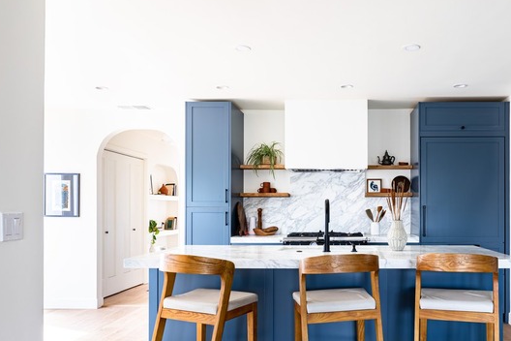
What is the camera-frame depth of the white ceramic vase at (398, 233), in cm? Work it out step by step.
Edges: (397, 219), (397, 251)
Actual size across the view ~ 21.8 cm
Size in the image = 251 - 219 = 32 px
Focal length ~ 430 px
Distance = focal length * actual size / size in the image = 430 * 21.8 / 32 = 292.9 cm
